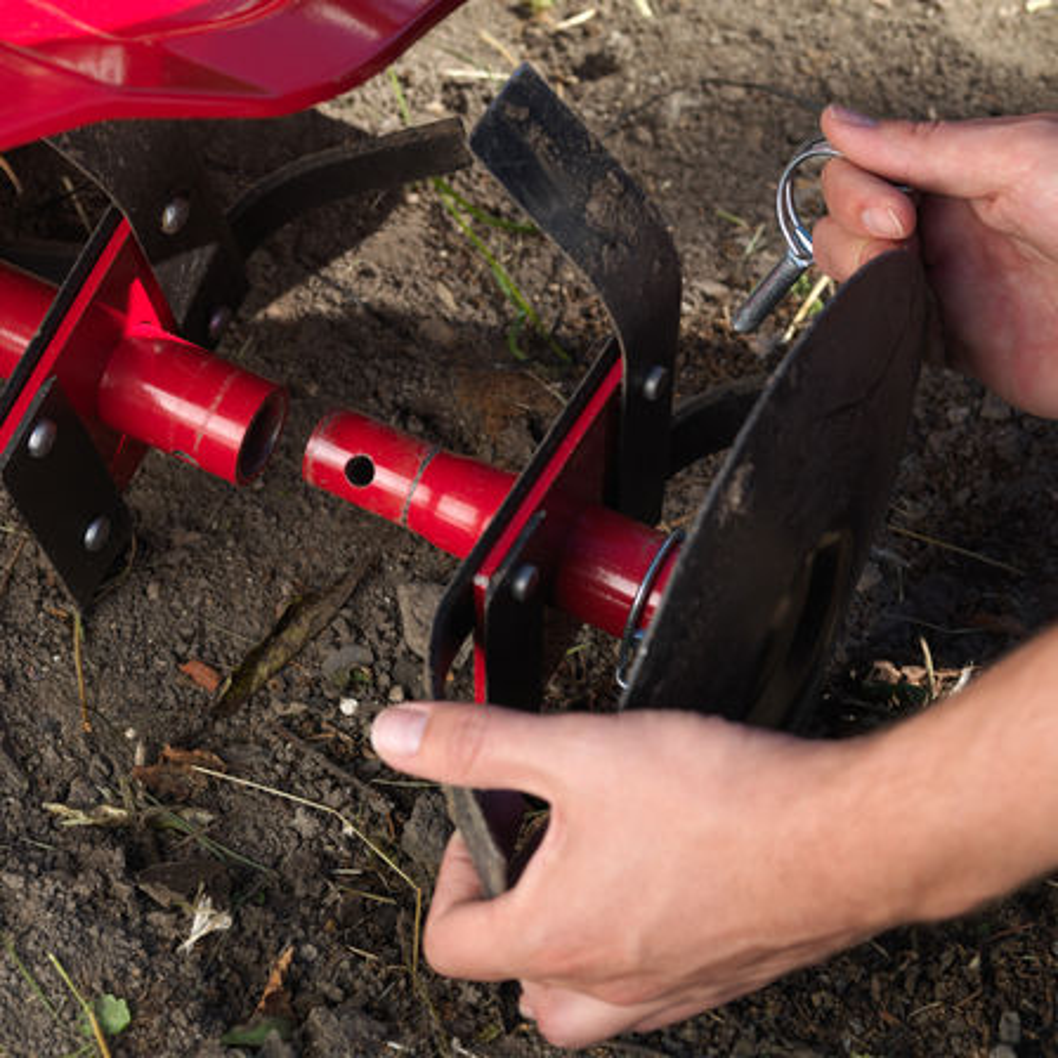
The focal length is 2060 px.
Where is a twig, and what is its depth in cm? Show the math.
Pixel: (348, 830)
Edges: (192, 766), (421, 912)
Size in the image = √((421 − 192)² + (912 − 766)²) = 272 px
Real size ≈ 9.0 cm
Depth = focal length × real size / size in the image = 2060 × 9.0 / 272 = 68.2 cm
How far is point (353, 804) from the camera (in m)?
0.687
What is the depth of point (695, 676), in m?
0.566
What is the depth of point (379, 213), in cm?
82.2
